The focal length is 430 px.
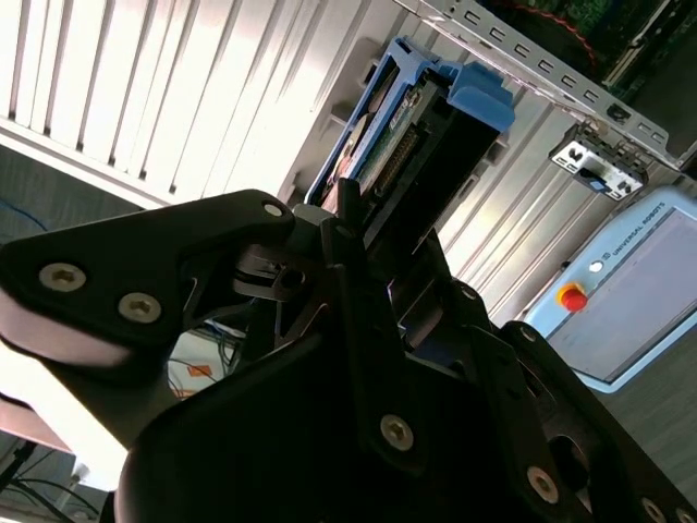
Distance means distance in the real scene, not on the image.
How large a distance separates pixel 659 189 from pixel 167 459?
23.57 inches

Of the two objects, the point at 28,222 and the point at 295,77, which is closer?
the point at 295,77

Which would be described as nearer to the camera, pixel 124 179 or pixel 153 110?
pixel 153 110

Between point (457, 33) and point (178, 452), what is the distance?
1.282 feet

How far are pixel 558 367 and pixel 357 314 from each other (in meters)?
0.060

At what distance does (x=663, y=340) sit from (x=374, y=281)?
68.0cm

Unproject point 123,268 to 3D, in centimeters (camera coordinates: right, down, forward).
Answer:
(-4.0, 0.2, 7.6)

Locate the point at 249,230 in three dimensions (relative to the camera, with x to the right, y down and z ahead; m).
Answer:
(-0.023, -0.007, 0.100)

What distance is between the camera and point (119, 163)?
0.539 metres

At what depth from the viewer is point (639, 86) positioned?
46.0 cm

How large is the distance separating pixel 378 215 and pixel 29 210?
1.777 meters

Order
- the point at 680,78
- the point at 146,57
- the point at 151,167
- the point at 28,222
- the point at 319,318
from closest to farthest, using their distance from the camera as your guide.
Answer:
the point at 319,318 < the point at 680,78 < the point at 146,57 < the point at 151,167 < the point at 28,222

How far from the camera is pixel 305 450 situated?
66mm

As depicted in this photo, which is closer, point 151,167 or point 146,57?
point 146,57

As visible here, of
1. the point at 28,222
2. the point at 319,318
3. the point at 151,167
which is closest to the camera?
the point at 319,318

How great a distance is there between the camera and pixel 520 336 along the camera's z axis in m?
0.120

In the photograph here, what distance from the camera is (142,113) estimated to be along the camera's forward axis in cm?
50.6

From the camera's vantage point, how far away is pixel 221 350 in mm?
1567

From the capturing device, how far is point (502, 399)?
0.085 meters

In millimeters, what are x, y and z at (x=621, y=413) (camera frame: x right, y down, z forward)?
(1223, 690, 1904)

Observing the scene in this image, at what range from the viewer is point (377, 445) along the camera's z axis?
0.064 m

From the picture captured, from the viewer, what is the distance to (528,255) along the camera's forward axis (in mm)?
589

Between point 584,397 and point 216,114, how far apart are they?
49.8cm
